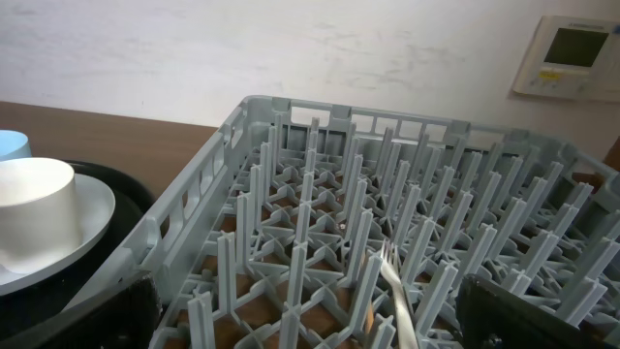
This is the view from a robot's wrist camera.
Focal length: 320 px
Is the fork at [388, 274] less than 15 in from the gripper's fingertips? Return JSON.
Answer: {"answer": true}
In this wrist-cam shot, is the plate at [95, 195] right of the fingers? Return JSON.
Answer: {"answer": false}
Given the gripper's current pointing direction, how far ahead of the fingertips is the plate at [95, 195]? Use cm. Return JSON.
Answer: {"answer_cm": 24.8}
